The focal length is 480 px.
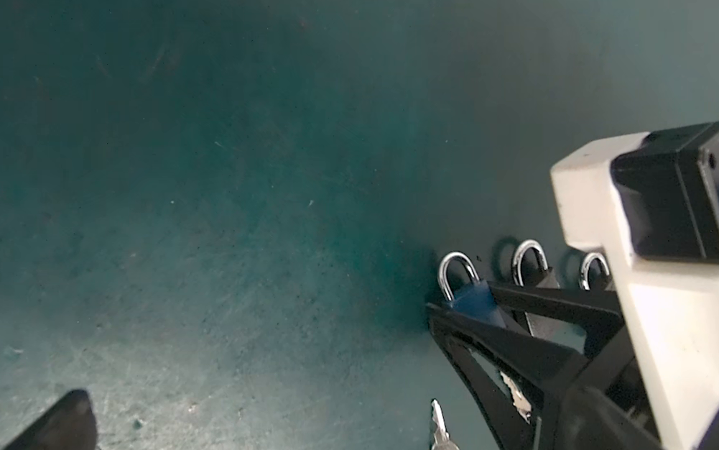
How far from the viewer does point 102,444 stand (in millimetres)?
176

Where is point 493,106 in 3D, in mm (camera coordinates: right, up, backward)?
(74, 63, -267)

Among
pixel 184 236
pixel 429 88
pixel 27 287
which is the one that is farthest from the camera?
pixel 429 88

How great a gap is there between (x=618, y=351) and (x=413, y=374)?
0.094 metres

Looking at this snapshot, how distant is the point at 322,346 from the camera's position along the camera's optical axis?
22.2 cm

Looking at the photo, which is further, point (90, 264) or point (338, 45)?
point (338, 45)

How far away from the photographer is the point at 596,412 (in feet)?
0.312

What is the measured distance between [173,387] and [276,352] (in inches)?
1.66

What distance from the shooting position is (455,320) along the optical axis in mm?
231

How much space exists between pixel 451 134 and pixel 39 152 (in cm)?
18.4

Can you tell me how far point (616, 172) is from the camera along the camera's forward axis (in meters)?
0.141

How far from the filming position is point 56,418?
0.087 m

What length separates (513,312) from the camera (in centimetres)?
26.5

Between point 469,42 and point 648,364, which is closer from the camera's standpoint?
point 648,364

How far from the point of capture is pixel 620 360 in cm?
19.2

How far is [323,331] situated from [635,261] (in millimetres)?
125

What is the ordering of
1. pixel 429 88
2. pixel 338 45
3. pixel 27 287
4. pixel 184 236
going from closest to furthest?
pixel 27 287 → pixel 184 236 → pixel 338 45 → pixel 429 88

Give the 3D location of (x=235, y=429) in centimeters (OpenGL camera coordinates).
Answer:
(-5.0, -7.4, -20.3)

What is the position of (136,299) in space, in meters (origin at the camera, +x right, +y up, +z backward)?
(-0.081, -0.024, -0.176)

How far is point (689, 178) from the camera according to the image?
132 millimetres

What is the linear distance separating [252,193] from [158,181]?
1.47 inches

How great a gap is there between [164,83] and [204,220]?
0.051m
